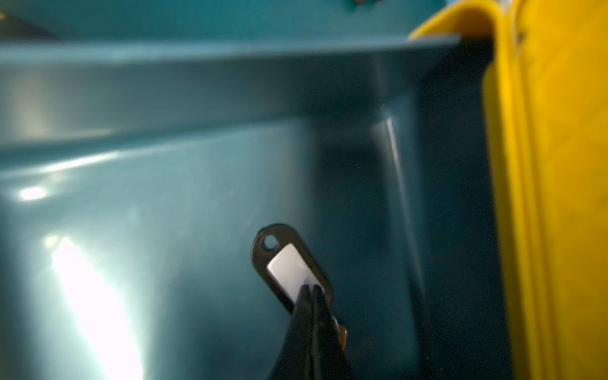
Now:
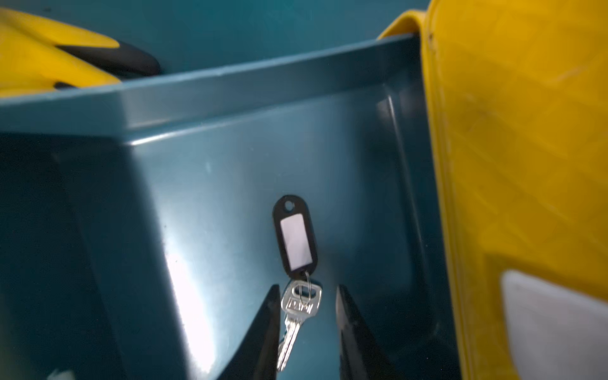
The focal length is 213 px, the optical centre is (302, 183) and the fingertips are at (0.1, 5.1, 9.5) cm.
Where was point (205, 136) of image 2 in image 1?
[133, 165]
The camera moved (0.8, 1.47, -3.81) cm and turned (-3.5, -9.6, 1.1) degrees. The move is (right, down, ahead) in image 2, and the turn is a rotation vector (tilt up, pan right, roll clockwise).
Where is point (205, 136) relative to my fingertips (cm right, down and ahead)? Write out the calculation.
Same point in image 1: (133, 165)
Lens distortion: small
Without the rotation = (133, 165) rotated by (3.5, 9.6, -1.1) degrees = (184, 157)
Parallax in x = 184 - 205 = -21 px
Pixels from centre = 184 - 302 = -118 px
Depth = (focal length × move right - pixels from centre × move ahead) / parallax = (213 × 0.8 - (-118) × (-3.81)) / (-21) = (170.4 - 449.58) / (-21) = -279.18 / (-21) = 13.3 cm
Right of the camera ≈ -6.1 cm
Down from the camera ≈ -2.7 cm
From the fingertips = (right, down, depth) - fingertips = (-6.1, -2.7, 13.3) - (0.1, 5.1, 9.5) = (-6.2, -7.8, 3.8) cm
Between the fingers? no
